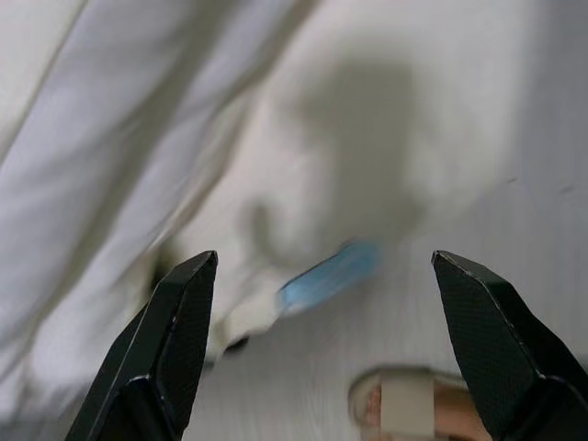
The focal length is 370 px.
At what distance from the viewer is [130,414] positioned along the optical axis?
6.7 cm

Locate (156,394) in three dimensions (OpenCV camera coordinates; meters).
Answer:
(-0.025, 0.033, 0.068)

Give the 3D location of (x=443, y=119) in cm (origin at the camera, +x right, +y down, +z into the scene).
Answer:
(8.3, -5.3, 20.7)

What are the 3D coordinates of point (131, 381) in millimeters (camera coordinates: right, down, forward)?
(-29, 30, 65)

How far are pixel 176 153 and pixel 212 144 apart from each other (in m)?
0.02

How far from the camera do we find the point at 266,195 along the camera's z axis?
18.9 cm

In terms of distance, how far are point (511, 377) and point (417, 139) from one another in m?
0.15

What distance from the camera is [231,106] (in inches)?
6.84

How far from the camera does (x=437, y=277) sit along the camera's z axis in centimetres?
11.5

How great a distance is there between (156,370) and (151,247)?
11.8 centimetres

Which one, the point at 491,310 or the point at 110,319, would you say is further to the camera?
the point at 110,319

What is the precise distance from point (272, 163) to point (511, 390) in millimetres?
136

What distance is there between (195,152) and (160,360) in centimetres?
11.1

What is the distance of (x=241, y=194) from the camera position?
183mm

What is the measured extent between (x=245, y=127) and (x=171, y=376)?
0.397ft

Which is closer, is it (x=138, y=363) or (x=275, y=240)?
(x=138, y=363)

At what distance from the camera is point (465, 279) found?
0.09 meters

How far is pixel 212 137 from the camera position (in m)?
0.17

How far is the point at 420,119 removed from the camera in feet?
0.66

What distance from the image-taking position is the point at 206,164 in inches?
6.64

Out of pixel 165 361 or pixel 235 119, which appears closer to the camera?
pixel 165 361
